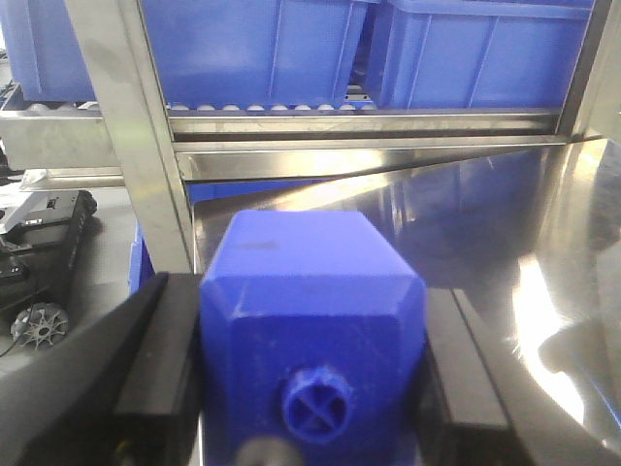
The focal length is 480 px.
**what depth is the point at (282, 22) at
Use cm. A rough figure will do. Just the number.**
63

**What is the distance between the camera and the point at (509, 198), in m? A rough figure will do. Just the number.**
0.60

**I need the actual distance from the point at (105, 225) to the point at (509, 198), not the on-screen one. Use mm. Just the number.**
1624

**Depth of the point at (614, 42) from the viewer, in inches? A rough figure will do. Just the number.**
24

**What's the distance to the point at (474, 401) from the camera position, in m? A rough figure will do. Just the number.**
0.07

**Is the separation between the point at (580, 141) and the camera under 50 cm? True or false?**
False.

